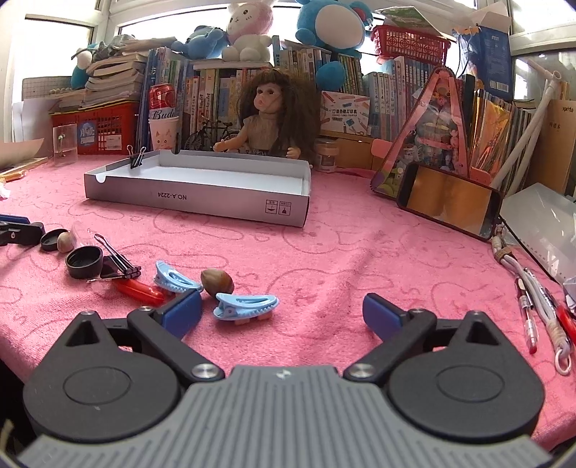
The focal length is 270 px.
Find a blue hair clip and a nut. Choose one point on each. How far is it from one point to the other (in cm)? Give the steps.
Blue hair clip: pixel (247, 306), depth ~ 14.8 cm
Nut: pixel (217, 282), depth ~ 15.8 cm
Difference in the image plane ~ 2.3 cm
Depth difference = 15.8 - 14.8 = 1.0 cm
Distance = sqrt(difference in the image plane**2 + depth difference**2) = sqrt(2.3**2 + 1.0**2) = 2.5 cm
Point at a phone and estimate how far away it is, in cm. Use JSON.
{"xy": [450, 201], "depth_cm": 35.0}
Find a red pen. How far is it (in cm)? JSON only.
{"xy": [139, 289], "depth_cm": 15.0}
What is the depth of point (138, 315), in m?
0.080
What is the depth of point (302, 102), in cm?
49.3
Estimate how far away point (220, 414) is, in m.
0.042
